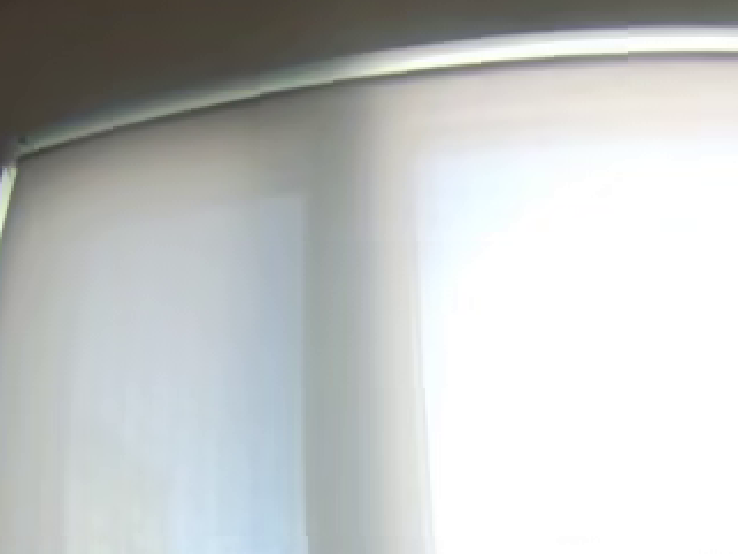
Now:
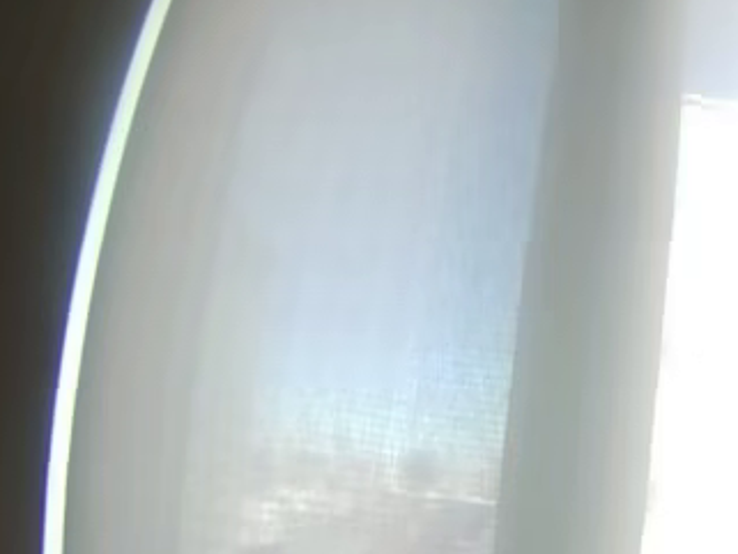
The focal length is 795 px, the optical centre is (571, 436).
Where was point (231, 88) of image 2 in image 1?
[53, 349]
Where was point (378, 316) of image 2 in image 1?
[192, 527]
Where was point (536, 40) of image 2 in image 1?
[284, 269]
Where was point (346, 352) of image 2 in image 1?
out of view
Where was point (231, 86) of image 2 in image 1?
[53, 347]
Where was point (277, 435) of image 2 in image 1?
out of view
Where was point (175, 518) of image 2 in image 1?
out of view
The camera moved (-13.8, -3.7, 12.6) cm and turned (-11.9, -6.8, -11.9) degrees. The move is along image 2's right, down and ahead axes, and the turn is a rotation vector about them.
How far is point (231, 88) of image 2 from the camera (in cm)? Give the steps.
Match in image 1: (53, 349)
Lens distortion: too large to triangulate
Depth by eye ≈ 76.8 cm
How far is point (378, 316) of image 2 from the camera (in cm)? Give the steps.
Match in image 1: (192, 527)
Lens distortion: too large to triangulate
Depth by eye ≈ 72.8 cm
